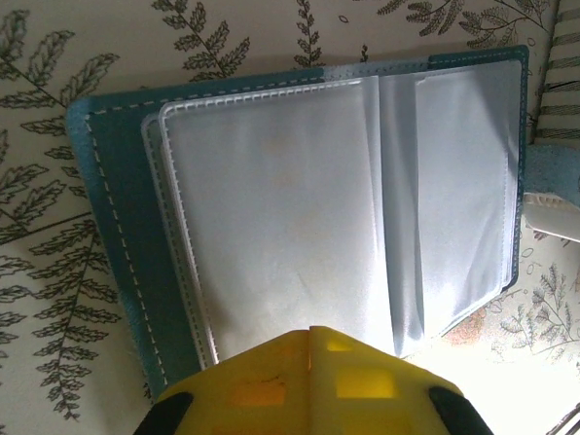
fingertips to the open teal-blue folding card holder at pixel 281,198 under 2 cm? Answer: No.
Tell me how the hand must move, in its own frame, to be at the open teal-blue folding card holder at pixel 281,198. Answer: 0.7 cm left / 3.5 cm up / 1.3 cm forward.
